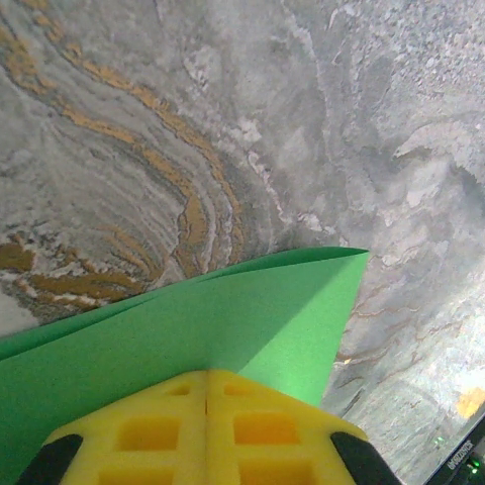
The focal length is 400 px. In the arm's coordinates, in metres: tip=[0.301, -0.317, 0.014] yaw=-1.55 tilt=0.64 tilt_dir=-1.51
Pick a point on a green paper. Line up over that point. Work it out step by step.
Green paper: pixel (265, 318)
Going straight down, the gripper lands at: (199, 389)
Offset right in the picture ≈ 0.016 m
Offset up in the picture ≈ 0.015 m
Picture right, in the arm's axes = (cos(yaw), sin(yaw)) = (cos(-1.55), sin(-1.55)) = (0.021, -1.000)
Picture up, in the arm's axes = (-sin(yaw), cos(yaw)) = (1.000, 0.021)
Move = offset right × picture right + offset up × picture up = 0.016 × (0.021, -1.000) + 0.015 × (1.000, 0.021) = (0.015, -0.016) m
New position = tip + move = (0.301, -0.317) + (0.015, -0.016) = (0.316, -0.333) m
Distance to move = √(0.015² + (-0.016)²) = 0.022 m
Lined up before the move (within 0.02 m)? 0.022 ≥ 0.02, so no
